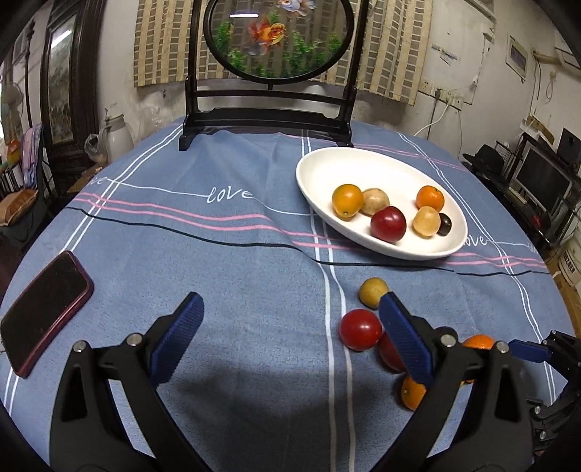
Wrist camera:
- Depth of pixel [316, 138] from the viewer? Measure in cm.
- Its depth is about 48.7 cm.
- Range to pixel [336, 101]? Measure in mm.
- About 419 mm.
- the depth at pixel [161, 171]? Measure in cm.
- 30.7 cm or so.
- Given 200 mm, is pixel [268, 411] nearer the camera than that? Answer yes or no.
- Yes
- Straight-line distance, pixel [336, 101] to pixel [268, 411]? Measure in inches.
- The distance is about 20.3 in.
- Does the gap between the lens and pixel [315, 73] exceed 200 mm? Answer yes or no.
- Yes
